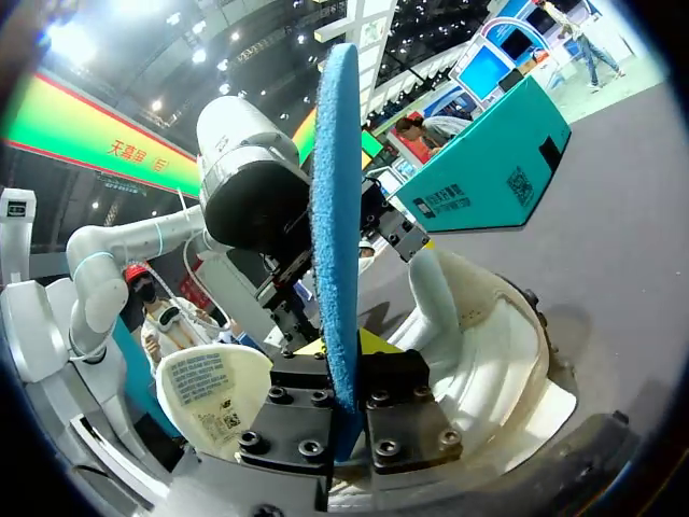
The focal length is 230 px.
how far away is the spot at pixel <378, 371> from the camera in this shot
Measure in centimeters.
7

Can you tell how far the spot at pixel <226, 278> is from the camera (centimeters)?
480

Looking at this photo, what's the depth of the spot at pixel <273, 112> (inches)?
236

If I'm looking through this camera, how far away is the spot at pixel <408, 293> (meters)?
0.38

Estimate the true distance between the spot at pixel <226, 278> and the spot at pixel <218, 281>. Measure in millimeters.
244

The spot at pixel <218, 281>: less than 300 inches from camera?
yes

